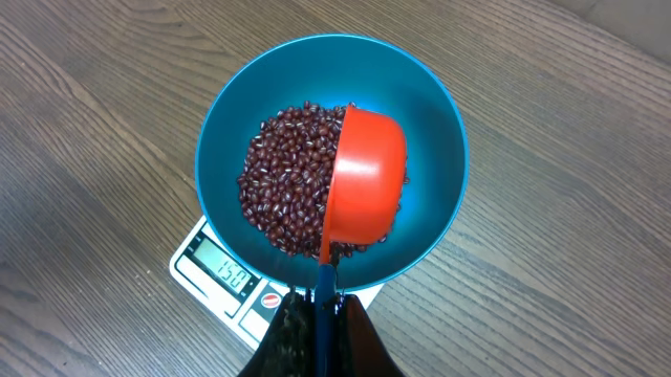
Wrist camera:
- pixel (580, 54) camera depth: 33.0 cm
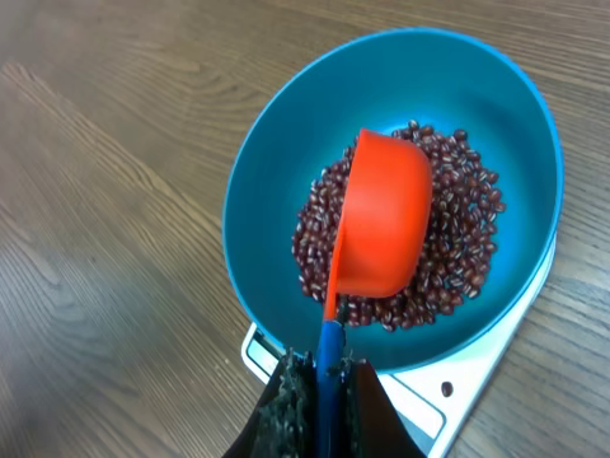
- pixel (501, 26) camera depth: 28.6 cm
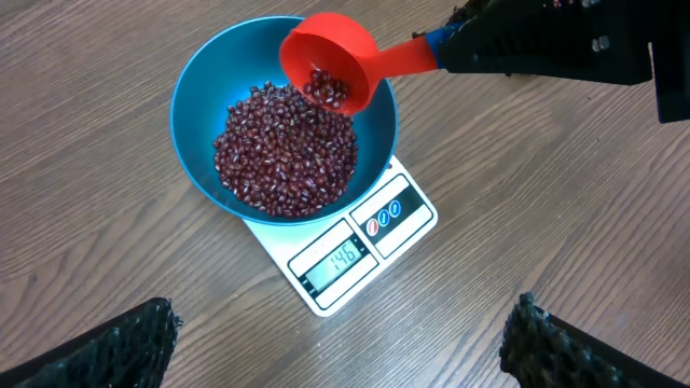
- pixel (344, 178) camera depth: 30.5 cm
